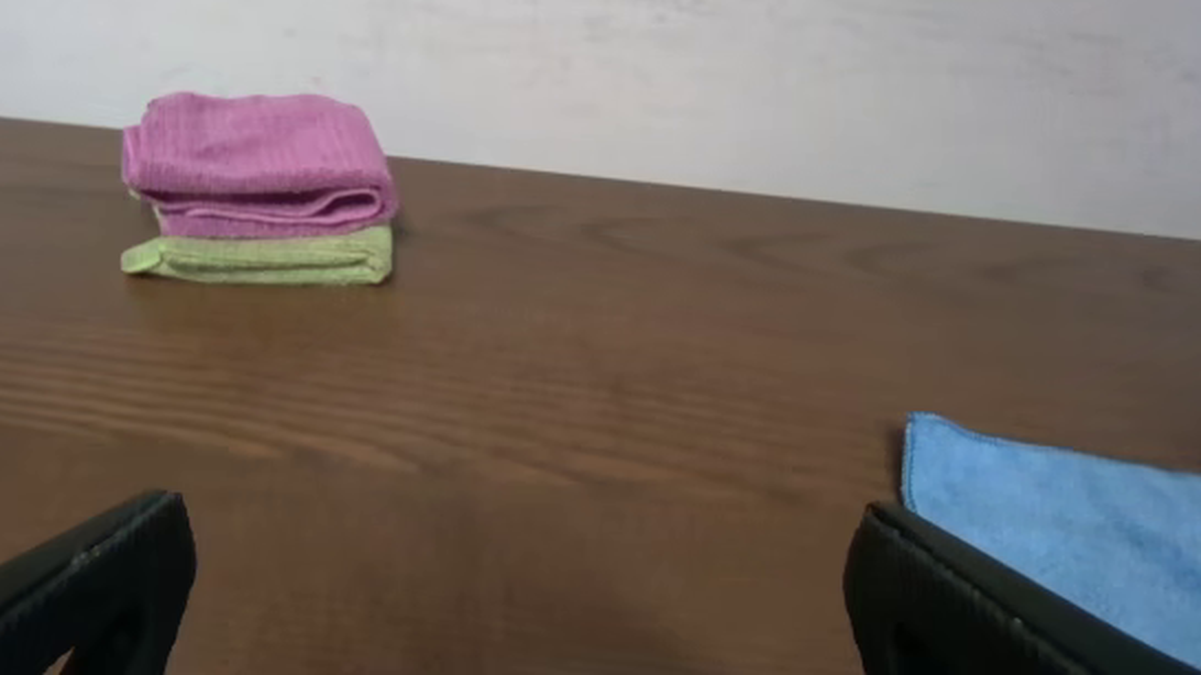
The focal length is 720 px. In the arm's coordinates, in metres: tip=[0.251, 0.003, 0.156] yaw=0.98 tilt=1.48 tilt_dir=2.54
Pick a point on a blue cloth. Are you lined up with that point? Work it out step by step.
Blue cloth: at (1094, 522)
Where the gripper would land if lowered vertically: below the image
Error right in the image ≈ 0.291 m
Error up in the image ≈ 0.162 m
Image right, in the arm's axes = (cos(yaw), sin(yaw)) = (cos(0.98), sin(0.98)) = (0.557, 0.830)
Image up, in the arm's axes = (-sin(yaw), cos(yaw)) = (-0.830, 0.557)
Move = error right · image right + error up · image up = 0.291 · (0.557, 0.830) + 0.162 · (-0.830, 0.557) = (0.028, 0.332) m
New position = tip + move = (0.251, 0.003) + (0.028, 0.332) = (0.279, 0.335) m
Distance to move = √(0.028² + 0.332²) = 0.333 m
Lined up (within 0.02 m)? 0.333 ≥ 0.02, so no
